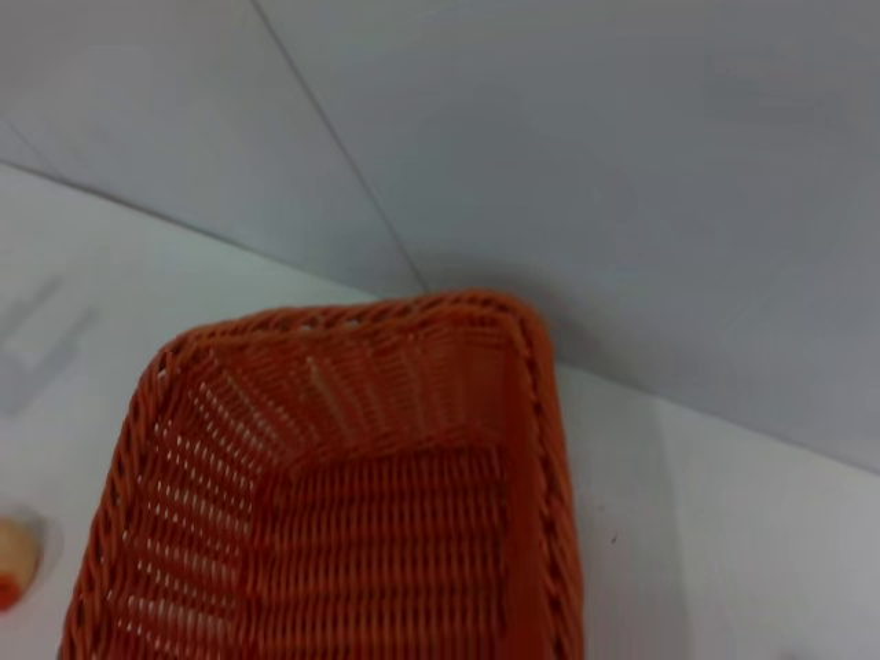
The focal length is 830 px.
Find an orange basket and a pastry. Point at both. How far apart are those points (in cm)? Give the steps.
Orange basket: at (359, 494), depth ≈ 41.7 cm
Pastry: at (15, 558), depth ≈ 45.2 cm
Gap in the image plane ≈ 19.2 cm
Depth gap = 45.2 − 41.7 = 3.5 cm
Distance = √(gap in the image plane² + depth gap²) = √(19.2² + 3.5²) = 19.5 cm
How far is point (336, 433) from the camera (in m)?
0.426
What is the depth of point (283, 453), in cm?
43.8
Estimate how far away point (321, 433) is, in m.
0.428
